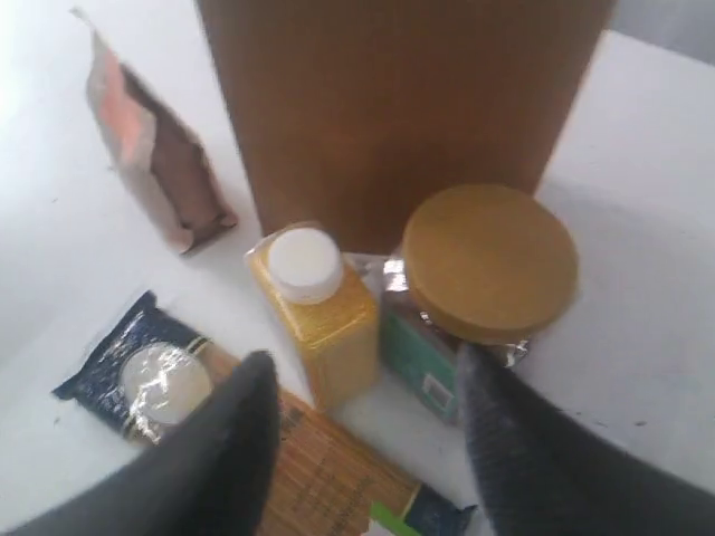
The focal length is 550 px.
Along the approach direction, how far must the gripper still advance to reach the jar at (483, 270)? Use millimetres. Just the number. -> 167
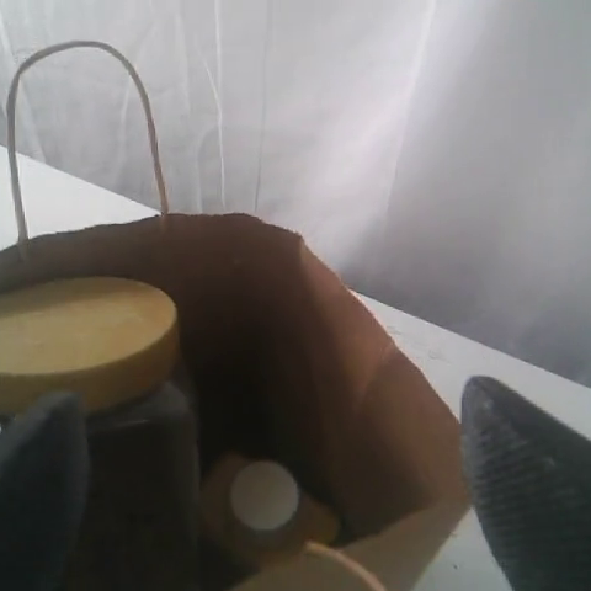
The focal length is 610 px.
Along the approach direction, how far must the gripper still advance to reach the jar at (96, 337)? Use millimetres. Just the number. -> 118
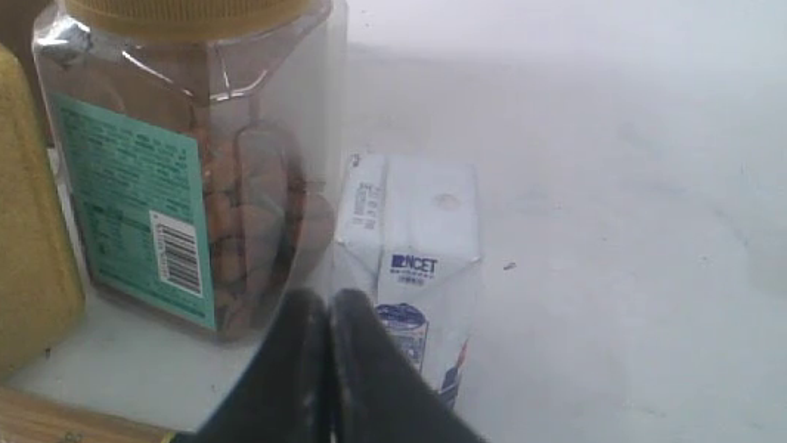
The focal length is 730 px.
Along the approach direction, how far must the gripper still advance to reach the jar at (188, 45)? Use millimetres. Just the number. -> 136
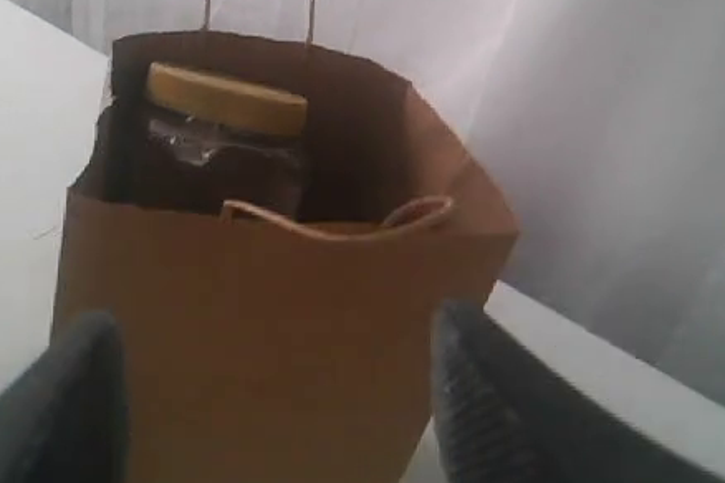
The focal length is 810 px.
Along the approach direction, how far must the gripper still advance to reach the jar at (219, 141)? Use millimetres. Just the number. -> 311
